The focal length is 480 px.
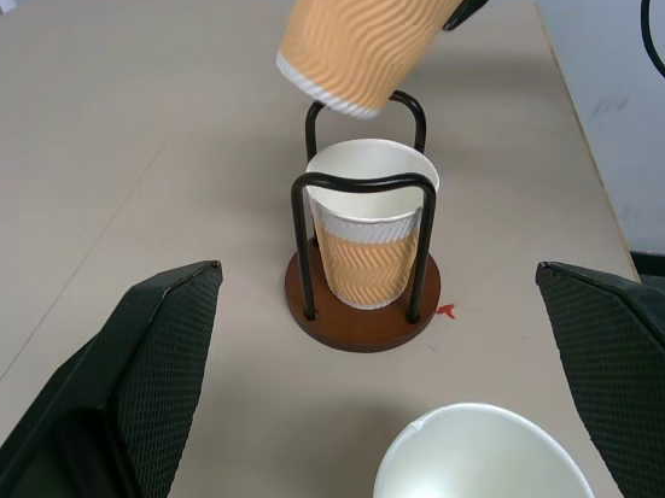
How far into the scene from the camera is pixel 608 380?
3.09 inches

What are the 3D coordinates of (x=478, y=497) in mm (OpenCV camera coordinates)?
(68, 115, 222)

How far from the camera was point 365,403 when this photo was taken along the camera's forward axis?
28.6 centimetres

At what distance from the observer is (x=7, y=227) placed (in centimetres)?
39.7

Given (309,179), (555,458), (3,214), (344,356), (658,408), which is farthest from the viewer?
(3,214)

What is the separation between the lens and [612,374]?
7.8 centimetres

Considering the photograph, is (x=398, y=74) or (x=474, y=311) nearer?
(x=398, y=74)

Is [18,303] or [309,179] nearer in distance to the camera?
[309,179]

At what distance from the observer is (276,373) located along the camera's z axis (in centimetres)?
30.0

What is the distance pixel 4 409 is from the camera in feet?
0.96

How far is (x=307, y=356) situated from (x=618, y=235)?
0.26 metres

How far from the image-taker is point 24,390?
29.9 centimetres

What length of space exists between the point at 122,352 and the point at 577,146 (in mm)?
474

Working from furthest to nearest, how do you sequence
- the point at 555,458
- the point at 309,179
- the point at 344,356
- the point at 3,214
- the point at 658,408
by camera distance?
1. the point at 3,214
2. the point at 344,356
3. the point at 309,179
4. the point at 555,458
5. the point at 658,408

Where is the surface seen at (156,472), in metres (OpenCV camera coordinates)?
(-0.026, 0.033, 0.070)

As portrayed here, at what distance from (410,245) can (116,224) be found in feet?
0.83

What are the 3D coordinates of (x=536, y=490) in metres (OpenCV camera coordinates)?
(0.080, 0.095, 0.189)

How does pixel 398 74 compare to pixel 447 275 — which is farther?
pixel 447 275

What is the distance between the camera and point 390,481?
188 mm

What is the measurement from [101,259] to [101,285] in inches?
1.05

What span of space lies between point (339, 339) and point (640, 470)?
0.785 ft

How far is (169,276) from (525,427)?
0.513 feet

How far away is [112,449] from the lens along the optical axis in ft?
0.20
